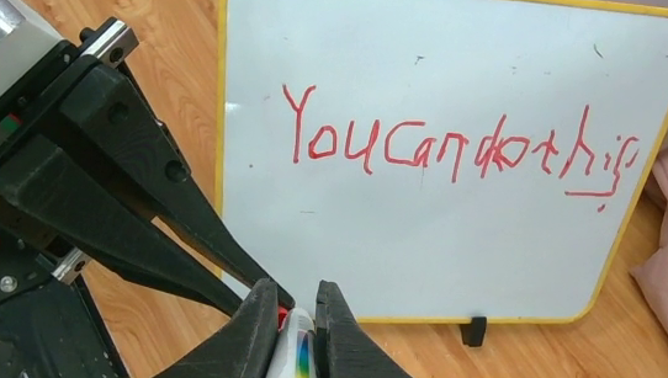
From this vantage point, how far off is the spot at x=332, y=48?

36.3 cm

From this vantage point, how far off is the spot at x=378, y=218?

42.2 cm

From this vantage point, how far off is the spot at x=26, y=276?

45.3 cm

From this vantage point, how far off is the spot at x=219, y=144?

37.9 cm

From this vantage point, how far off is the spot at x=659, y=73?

40.4 cm

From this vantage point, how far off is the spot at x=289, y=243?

42.0 cm

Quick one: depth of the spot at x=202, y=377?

8.0 cm

